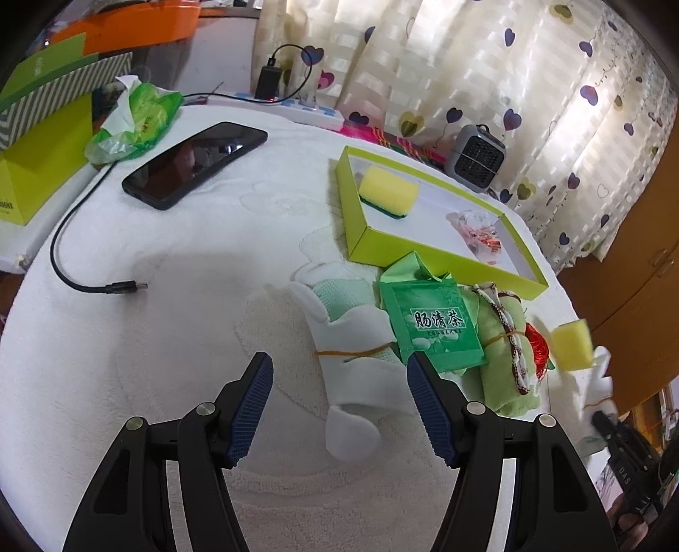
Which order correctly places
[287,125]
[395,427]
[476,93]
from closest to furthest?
[395,427], [287,125], [476,93]

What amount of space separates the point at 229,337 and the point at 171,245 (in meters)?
0.08

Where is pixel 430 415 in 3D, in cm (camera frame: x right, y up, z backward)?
(3.3, -4.6, -8.3)

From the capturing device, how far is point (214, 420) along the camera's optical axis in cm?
6.8

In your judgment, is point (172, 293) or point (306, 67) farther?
point (306, 67)

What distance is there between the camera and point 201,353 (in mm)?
125

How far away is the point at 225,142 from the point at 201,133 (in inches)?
1.61

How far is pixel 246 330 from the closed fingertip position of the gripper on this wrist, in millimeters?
55

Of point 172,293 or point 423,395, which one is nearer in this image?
point 423,395

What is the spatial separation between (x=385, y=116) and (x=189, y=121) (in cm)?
41.4

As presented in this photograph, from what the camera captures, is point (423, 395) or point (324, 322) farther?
point (324, 322)

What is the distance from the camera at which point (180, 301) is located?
5.38 inches

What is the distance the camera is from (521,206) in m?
0.67

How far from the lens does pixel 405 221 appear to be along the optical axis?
10.35 inches

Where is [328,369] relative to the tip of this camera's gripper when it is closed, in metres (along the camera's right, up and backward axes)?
(-0.005, -0.008, -0.003)

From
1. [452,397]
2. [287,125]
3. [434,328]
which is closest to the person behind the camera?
[452,397]

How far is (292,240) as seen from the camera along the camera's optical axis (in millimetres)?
196

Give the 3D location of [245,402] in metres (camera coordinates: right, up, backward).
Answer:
(-0.032, -0.039, -0.080)

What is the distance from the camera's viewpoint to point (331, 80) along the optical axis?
1.388 ft

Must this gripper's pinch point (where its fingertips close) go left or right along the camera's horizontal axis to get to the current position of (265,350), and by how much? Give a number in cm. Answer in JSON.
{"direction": "left", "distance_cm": 4.1}

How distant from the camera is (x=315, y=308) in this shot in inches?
5.51

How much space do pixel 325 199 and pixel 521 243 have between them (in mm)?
293

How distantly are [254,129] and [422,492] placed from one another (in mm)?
371

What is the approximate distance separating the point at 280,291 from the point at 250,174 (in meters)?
0.14

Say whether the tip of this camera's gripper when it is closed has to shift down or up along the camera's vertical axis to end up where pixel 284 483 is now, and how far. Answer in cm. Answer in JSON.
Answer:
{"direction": "down", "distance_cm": 6.1}

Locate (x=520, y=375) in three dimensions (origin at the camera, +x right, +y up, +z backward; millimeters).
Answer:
(123, -59, -138)

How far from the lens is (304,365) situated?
0.467ft
